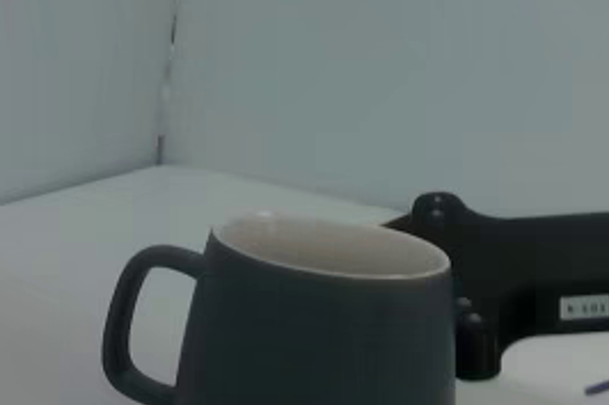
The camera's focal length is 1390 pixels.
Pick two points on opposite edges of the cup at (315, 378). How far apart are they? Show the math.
True span ≈ 12.4 cm
Edges: (108, 378), (452, 378)
Apparent span = 452 - 108 = 344 px
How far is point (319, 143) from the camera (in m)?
0.958
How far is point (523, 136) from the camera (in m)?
0.884
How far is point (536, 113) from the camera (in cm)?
87.9
